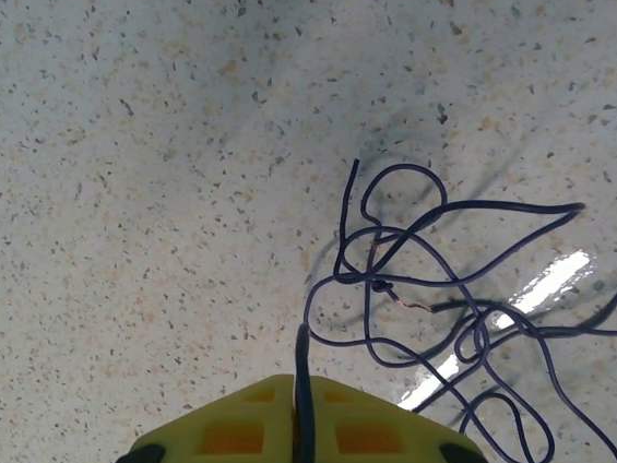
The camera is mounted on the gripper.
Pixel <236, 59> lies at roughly 15 centimetres from the camera.
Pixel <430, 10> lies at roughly 14 centimetres from the camera.
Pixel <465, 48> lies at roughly 14 centimetres from the camera.
